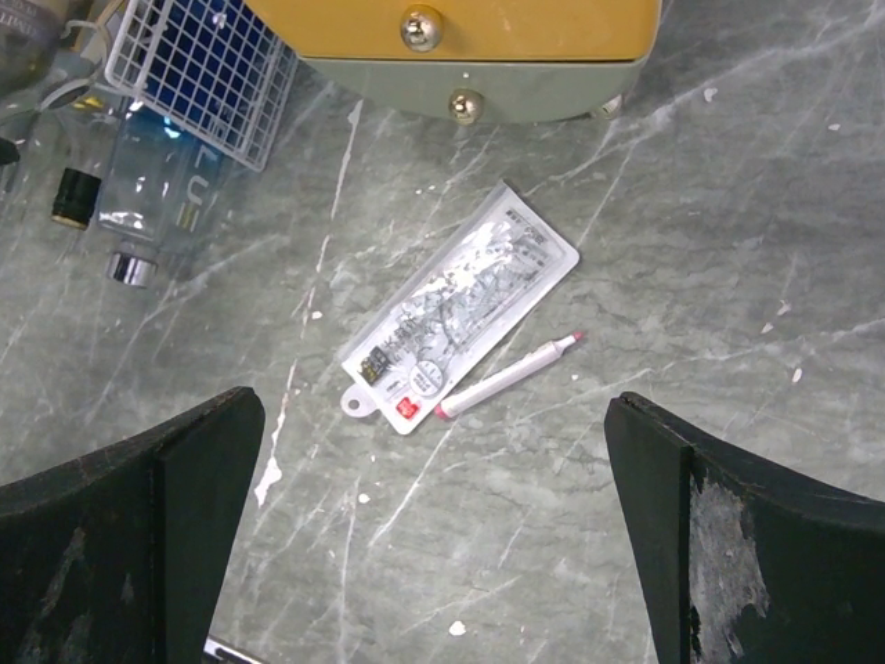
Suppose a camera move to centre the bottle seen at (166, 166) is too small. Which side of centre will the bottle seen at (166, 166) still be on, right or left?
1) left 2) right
1
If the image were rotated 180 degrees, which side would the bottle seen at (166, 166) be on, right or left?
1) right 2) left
1
